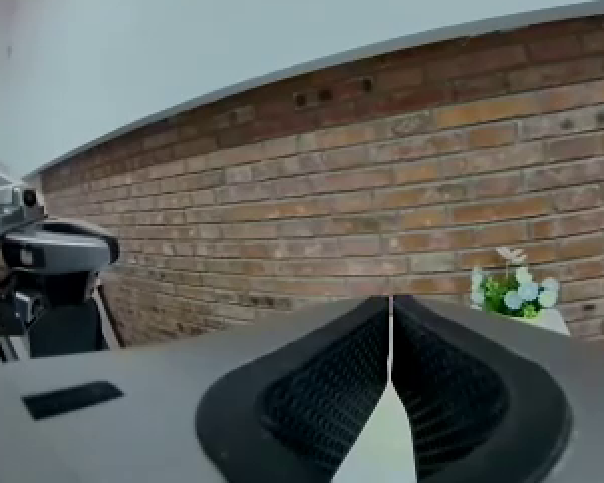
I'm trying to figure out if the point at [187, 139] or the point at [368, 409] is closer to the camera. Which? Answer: point at [368, 409]
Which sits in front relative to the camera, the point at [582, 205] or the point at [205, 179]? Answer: point at [582, 205]
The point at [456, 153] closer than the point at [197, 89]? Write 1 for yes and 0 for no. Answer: 1
